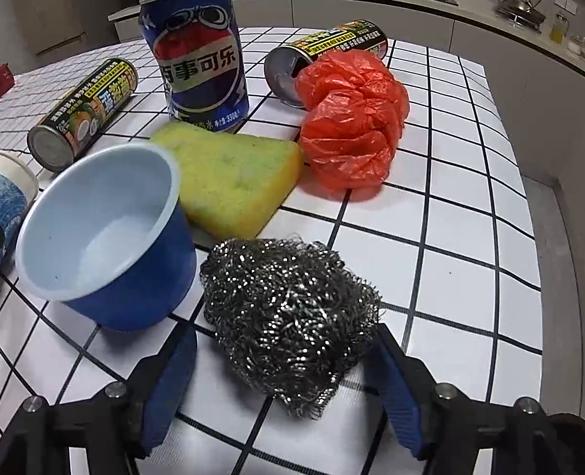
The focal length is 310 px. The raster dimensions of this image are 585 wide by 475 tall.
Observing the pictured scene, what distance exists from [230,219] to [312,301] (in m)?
0.066

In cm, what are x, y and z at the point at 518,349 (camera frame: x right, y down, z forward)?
(11.1, 5.3, 11.4)

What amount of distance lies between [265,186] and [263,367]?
9.1cm

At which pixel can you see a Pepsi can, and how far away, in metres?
(198, 58), 0.161 metres

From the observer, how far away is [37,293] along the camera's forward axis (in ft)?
0.275

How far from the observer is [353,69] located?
0.548 feet

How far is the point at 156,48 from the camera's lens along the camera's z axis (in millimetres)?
152

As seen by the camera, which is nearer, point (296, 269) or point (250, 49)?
point (296, 269)

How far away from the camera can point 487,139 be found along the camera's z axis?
0.212 m

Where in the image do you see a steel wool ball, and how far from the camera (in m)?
[291,319], 0.087 m

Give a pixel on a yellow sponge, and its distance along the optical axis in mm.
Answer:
(236, 183), 149 mm

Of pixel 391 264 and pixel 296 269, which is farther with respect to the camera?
pixel 391 264

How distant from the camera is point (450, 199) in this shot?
0.556 ft

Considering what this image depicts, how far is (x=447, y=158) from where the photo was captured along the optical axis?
0.193 metres

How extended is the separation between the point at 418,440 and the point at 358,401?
0.159ft

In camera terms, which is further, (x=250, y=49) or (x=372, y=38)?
(x=250, y=49)

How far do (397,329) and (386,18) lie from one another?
1475 millimetres

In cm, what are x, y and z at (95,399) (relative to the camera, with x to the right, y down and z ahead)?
(-5.6, 4.5, 6.5)

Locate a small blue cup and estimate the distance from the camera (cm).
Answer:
[106, 233], 15.4 cm

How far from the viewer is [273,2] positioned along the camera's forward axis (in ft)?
3.921

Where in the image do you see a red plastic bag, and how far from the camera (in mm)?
(351,118), 156 mm

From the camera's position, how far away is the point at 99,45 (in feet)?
4.993
